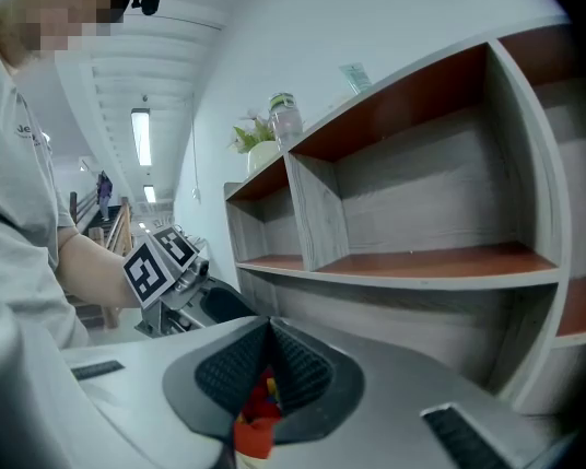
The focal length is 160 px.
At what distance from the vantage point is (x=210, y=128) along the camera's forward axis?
0.921 meters

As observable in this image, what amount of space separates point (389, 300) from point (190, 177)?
193.4cm

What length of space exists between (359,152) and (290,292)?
42.5cm

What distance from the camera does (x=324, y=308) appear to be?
0.412 m

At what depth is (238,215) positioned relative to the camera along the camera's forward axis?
1.663ft

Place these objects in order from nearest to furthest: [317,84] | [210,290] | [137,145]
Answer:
[210,290], [317,84], [137,145]

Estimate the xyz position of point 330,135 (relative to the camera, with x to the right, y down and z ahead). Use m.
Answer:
(0.060, -0.149, 0.225)

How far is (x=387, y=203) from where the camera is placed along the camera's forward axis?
27.5cm

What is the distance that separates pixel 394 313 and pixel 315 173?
305 mm

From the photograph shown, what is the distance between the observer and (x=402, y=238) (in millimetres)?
263

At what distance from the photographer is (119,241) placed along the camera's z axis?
221.3 centimetres

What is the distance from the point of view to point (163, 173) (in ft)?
8.897

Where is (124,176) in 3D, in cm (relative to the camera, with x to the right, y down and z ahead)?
(-327.0, -115.0, 213.9)

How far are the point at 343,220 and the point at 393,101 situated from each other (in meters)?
0.227

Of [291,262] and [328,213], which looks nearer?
[328,213]

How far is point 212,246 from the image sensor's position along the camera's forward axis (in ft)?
3.699

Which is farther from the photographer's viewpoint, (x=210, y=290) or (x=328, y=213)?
(x=328, y=213)

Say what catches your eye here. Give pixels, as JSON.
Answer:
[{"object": "bowl", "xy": [256, 434]}]
